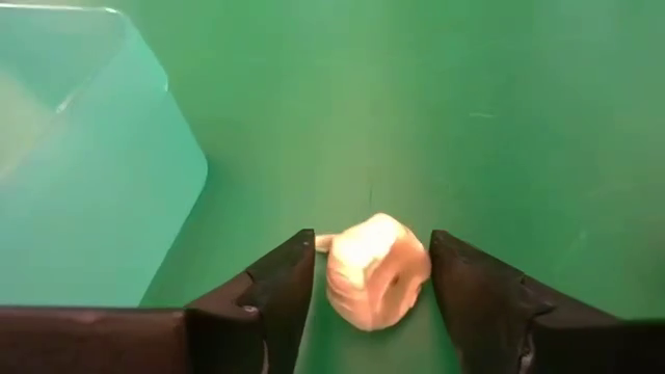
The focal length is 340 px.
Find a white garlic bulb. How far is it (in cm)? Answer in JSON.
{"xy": [376, 275], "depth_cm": 9.5}
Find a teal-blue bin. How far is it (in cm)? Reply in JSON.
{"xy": [84, 165], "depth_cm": 8.9}
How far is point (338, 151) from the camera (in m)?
0.141
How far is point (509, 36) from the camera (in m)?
0.162
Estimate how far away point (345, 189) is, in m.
0.131
